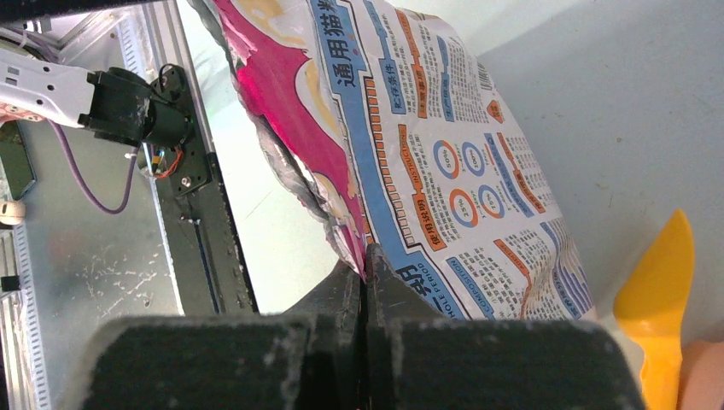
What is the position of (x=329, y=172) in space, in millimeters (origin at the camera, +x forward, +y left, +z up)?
(123, 12, 11)

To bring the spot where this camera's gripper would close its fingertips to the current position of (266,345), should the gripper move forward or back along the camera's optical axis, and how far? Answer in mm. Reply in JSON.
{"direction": "back", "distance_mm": 117}

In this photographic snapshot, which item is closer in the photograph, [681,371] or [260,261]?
[681,371]

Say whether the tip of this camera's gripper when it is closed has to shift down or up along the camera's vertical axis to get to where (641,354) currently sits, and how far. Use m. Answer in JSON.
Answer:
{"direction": "down", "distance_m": 0.117}

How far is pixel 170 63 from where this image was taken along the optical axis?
571mm

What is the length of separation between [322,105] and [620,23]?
37.1 cm

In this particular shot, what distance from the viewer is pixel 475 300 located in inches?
6.73

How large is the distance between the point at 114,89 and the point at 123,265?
11.63 inches

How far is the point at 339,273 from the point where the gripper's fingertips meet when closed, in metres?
0.042

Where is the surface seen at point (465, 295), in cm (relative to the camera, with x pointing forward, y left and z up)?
(16.9, -4.6, -4.2)

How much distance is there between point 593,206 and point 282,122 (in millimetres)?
342

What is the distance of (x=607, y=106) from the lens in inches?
13.98

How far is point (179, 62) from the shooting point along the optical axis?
1.882 feet

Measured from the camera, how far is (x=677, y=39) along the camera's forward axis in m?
0.338

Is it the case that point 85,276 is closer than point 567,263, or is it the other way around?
point 567,263

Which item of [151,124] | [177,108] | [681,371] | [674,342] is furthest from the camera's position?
[177,108]

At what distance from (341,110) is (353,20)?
68mm

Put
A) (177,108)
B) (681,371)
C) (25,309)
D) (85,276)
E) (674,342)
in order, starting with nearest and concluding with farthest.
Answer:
(674,342) < (681,371) < (177,108) < (85,276) < (25,309)

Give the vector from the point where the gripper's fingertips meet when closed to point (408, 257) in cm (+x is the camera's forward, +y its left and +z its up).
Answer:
(0.7, -1.9, -0.4)

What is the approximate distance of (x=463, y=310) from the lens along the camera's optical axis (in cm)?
16.2

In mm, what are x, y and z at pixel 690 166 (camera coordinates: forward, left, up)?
(327, -293, 35)

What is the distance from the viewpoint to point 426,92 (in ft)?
0.745

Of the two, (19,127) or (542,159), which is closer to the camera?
(542,159)

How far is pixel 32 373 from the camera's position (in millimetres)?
652

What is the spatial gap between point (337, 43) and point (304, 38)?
3.0 centimetres

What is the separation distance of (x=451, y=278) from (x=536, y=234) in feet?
0.368

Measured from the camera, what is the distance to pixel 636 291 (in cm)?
30.0
